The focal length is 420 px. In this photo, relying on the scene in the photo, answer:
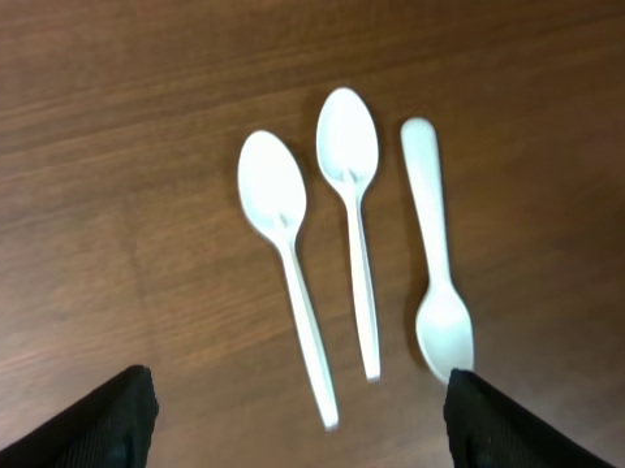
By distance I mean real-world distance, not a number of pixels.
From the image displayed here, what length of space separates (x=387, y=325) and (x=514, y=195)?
0.120 m

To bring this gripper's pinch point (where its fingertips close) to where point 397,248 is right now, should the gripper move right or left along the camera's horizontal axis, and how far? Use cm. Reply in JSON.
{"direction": "right", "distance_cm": 5.4}

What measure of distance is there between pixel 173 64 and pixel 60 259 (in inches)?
5.23

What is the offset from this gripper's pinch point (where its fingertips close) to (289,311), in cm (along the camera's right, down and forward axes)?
(-1.0, 1.0, 14.6)

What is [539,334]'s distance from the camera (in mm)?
262

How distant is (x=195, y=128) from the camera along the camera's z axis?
25.1 cm

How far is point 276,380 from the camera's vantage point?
9.16 inches

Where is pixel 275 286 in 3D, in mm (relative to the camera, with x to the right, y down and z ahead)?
(-21, 30, 242)

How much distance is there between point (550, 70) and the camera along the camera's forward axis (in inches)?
11.71

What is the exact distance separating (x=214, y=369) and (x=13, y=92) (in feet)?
0.647

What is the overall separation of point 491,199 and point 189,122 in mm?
194

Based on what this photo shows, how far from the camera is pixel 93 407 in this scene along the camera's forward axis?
2.76 inches

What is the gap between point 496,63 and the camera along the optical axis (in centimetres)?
29.2

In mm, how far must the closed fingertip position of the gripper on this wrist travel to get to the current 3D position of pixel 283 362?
146

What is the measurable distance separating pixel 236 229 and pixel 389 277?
0.312 feet

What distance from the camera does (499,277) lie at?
264mm

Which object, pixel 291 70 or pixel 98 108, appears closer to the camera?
pixel 98 108

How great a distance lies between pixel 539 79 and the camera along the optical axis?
295 millimetres

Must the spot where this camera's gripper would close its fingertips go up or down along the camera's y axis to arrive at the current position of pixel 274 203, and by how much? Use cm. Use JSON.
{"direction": "up", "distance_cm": 5.2}

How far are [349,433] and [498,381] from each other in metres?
0.094

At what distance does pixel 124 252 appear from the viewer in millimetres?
232

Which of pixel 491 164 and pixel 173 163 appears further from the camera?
pixel 491 164

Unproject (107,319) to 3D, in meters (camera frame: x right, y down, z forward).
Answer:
(-0.111, 0.046, 0.225)

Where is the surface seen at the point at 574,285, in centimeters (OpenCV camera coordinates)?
(16.6, 3.3, 27.1)

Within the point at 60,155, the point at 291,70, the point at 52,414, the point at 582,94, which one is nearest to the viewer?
the point at 52,414

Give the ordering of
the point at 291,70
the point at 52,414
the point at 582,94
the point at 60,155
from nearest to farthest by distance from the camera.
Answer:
1. the point at 52,414
2. the point at 60,155
3. the point at 291,70
4. the point at 582,94

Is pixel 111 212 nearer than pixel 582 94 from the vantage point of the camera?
Yes
